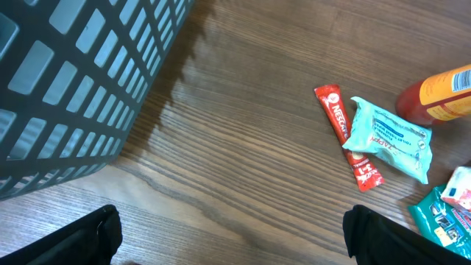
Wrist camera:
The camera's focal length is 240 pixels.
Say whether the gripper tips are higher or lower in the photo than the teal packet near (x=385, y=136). Lower.
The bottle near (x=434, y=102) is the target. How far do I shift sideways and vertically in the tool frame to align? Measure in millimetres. Right 239 mm, then down 20 mm.
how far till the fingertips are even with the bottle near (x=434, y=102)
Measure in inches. ~7.9 in.
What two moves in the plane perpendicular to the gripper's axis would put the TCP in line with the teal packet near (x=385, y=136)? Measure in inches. Right 7.5 in, then down 2.6 in.
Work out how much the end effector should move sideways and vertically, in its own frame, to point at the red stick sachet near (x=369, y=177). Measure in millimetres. Right 177 mm, then down 120 mm.
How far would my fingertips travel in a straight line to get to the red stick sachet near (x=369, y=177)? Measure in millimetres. ~285 mm.
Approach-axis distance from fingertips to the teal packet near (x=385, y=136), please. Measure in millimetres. ~200 mm.
